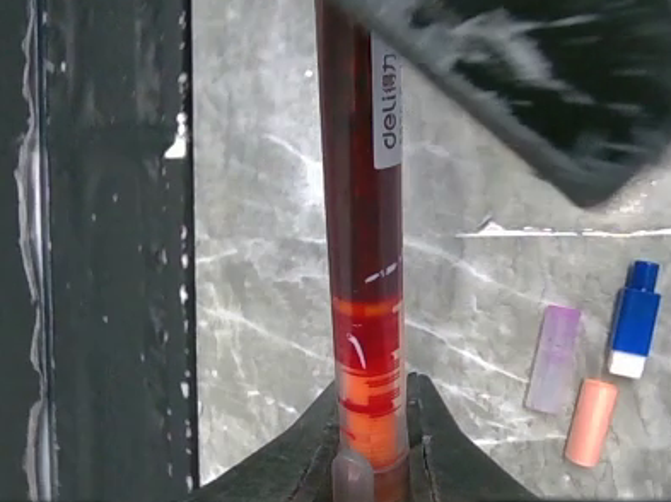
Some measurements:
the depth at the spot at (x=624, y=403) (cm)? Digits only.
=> 23.5
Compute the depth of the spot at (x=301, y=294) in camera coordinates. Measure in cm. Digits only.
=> 26.7
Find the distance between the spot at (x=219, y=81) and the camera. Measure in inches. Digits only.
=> 10.9
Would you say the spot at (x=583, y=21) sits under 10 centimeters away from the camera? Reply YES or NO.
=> YES
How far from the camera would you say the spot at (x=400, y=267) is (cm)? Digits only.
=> 8.5
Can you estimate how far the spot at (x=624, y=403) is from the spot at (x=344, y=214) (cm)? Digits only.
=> 19.6
